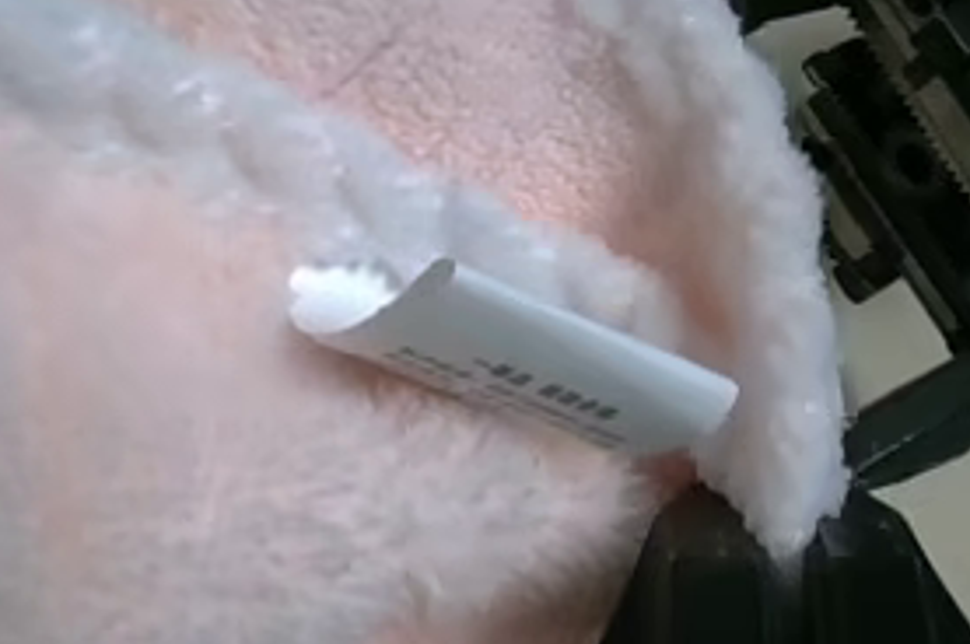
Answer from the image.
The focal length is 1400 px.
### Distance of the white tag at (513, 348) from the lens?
15.5 centimeters

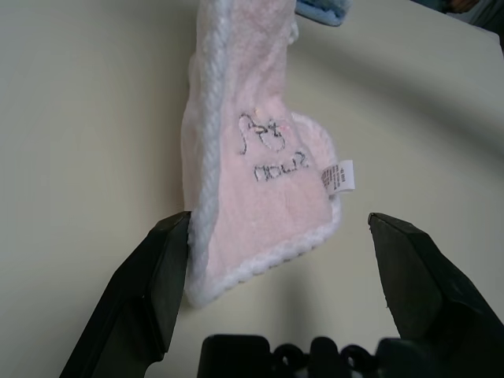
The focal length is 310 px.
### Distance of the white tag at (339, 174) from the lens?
21.5 centimeters

